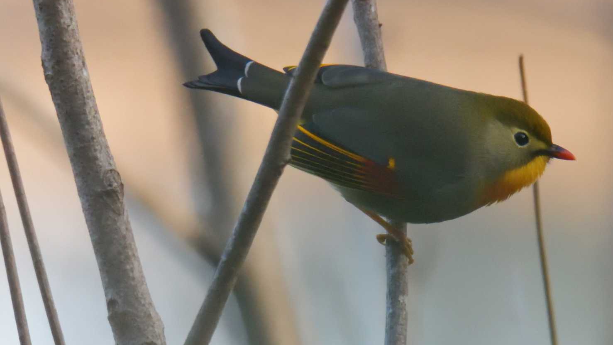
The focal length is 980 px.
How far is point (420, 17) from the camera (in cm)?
40.6
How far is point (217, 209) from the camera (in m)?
0.36
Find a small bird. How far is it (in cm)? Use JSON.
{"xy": [398, 138], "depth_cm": 32.8}
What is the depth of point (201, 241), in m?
0.34
